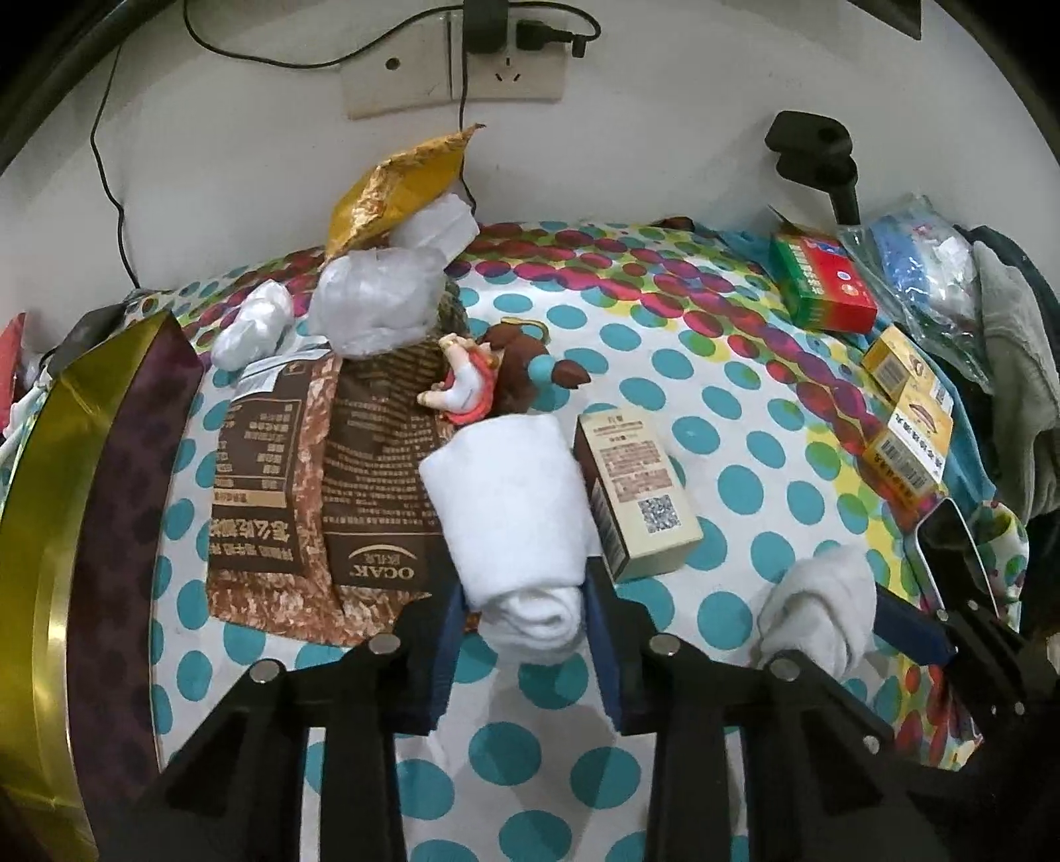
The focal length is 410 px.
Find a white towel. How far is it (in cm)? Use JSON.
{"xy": [505, 486], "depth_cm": 11.0}
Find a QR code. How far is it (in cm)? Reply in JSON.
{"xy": [656, 510], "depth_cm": 13.4}
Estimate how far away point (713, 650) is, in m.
0.131
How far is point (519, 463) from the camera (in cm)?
11.3
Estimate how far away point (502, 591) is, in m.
0.098
